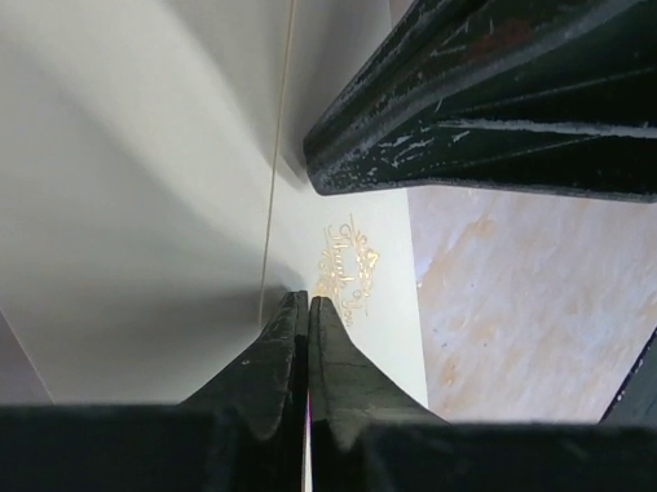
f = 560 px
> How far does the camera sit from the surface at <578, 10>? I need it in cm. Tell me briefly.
Approximately 7.7 cm.
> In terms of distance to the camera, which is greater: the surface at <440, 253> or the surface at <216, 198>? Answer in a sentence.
That would be the surface at <440, 253>.
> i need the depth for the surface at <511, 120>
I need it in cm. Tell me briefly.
10.8 cm or so.
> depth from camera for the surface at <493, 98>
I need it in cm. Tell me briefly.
Maybe 10.8 cm.
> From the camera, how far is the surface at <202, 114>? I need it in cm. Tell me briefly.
About 11.8 cm.
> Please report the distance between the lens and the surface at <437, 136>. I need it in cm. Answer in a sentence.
It's 11.8 cm away.
